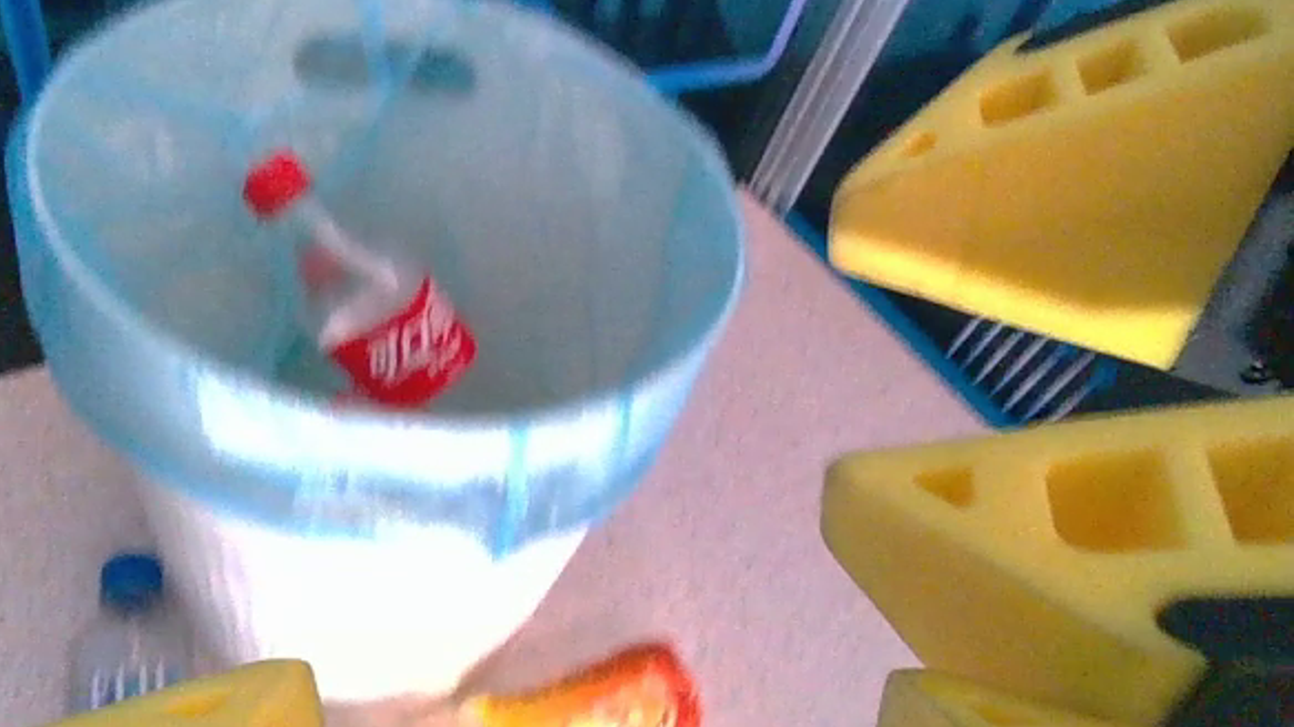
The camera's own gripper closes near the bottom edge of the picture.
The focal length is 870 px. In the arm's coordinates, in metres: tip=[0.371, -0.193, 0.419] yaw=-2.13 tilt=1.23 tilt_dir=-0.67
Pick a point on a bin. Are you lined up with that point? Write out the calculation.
Bin: pixel (142, 417)
Going straight down, the gripper lands: below the image
Error right in the image ≈ -0.103 m
Error up in the image ≈ 0.128 m
Image right, in the arm's axes = (cos(yaw), sin(yaw)) = (cos(-2.13), sin(-2.13)) = (-0.531, -0.848)
Image up, in the arm's axes = (-sin(yaw), cos(yaw)) = (0.848, -0.531)
Move = error right * image right + error up * image up = -0.103 * (-0.531, -0.848) + 0.128 * (0.848, -0.531) = (0.163, 0.019) m
Target = tip + move = (0.371, -0.193) + (0.163, 0.019) = (0.534, -0.174) m
Distance to move = sqrt(0.163^2 + 0.019^2) = 0.164 m
Lined up (within 0.02 m)? 0.164 >= 0.02, so no
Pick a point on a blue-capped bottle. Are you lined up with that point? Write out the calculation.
Blue-capped bottle: pixel (125, 628)
Going straight down, the gripper lands: below the image
Error right in the image ≈ -0.144 m
Error up in the image ≈ 0.164 m
Image right, in the arm's axes = (cos(yaw), sin(yaw)) = (cos(-2.13), sin(-2.13)) = (-0.531, -0.848)
Image up, in the arm's axes = (-sin(yaw), cos(yaw)) = (0.848, -0.531)
Move = error right * image right + error up * image up = -0.144 * (-0.531, -0.848) + 0.164 * (0.848, -0.531) = (0.216, 0.035) m
Target = tip + move = (0.371, -0.193) + (0.216, 0.035) = (0.587, -0.158) m
Distance to move = sqrt(0.216^2 + 0.035^2) = 0.219 m
Lined up (within 0.02 m)? 0.219 >= 0.02, so no
